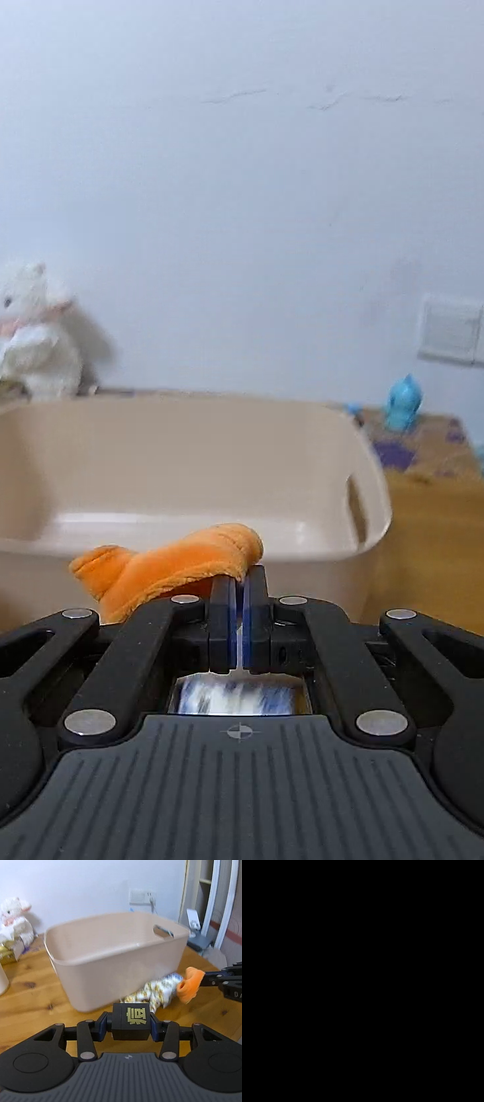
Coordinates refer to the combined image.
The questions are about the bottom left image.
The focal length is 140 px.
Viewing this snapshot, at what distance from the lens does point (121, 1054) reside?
6.1 cm

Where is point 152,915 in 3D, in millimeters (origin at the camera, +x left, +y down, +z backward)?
(-88, -190, -366)

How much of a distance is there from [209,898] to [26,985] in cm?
96.3

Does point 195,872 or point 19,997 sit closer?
point 19,997

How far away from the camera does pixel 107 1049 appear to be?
19.4 cm

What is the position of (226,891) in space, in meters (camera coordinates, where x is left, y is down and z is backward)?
(-0.575, -0.500, -0.476)

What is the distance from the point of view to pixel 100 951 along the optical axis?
0.39 metres

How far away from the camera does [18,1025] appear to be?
0.690 ft

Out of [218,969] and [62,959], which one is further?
[218,969]

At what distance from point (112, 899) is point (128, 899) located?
89mm

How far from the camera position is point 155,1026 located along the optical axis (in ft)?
0.36

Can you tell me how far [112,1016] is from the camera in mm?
133

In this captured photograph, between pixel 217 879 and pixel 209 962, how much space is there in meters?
0.59

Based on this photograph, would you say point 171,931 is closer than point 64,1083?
No

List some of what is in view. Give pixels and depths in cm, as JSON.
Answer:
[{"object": "floral scrunchie", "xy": [152, 990], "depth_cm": 24.0}, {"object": "black cube", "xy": [130, 1024], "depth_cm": 12.4}, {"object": "wooden worktop", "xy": [25, 1009], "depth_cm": 24.3}]

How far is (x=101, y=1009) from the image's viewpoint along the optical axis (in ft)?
0.83

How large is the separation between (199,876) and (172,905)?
0.31 m

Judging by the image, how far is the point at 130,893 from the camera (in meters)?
0.63
